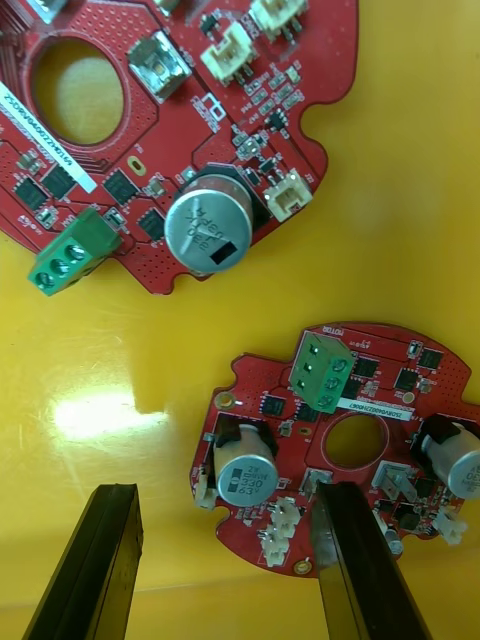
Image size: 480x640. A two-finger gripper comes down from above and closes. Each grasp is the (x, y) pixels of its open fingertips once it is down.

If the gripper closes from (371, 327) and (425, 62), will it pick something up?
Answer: No

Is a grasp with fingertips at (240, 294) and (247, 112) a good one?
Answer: Yes

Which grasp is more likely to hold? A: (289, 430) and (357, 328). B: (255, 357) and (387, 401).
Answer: B

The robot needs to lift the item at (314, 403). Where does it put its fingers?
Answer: [[244, 345], [405, 399]]

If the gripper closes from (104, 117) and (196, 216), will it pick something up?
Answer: No

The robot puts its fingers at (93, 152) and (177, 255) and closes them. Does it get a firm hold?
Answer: No

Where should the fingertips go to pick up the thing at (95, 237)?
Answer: [[21, 189], [132, 296]]

